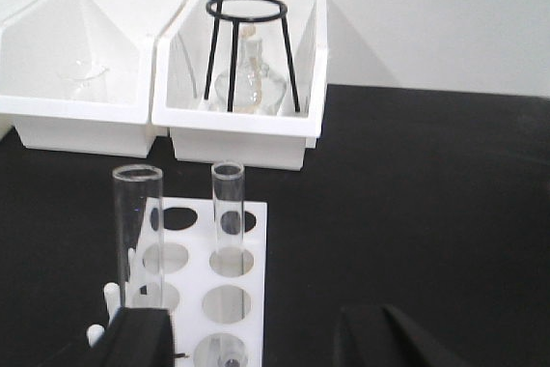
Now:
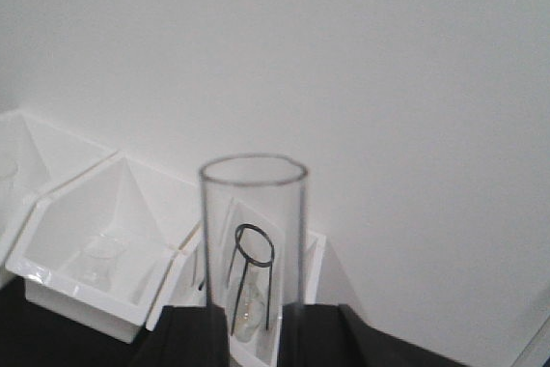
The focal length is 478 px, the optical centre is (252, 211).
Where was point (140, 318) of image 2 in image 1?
[143, 115]
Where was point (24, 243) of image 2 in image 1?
out of view
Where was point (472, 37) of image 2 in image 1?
out of view
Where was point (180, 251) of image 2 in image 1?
[162, 36]
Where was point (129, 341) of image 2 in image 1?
[146, 153]
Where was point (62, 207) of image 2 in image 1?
[20, 35]
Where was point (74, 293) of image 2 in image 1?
[66, 112]
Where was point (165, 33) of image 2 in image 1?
out of view
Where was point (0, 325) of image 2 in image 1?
[8, 173]
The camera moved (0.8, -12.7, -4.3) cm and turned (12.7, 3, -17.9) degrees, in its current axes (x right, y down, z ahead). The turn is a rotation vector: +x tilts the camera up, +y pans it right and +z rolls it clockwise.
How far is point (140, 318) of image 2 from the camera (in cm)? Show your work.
Same point in image 1: (143, 115)
Lens distortion: small
Corrected for the turn = (143, 115) rotated by (-12.7, -3, 17.9) degrees = (138, 188)
Disparity in y = 188 - 318 = -130 px
Pixels from centre = 188 - 211 = -23 px
Depth = (focal length * move down - pixels from centre * move ahead) / disparity = (478 * (-12.7) - (-23) * (-4.3)) / (-130) = (-6070.6 - 98.9) / (-130) = -6169.5 / (-130) = 47.5 cm
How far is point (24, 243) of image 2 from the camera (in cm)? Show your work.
Same point in image 1: out of view, so can't triangulate
Depth by eye ≈ 49.7 cm
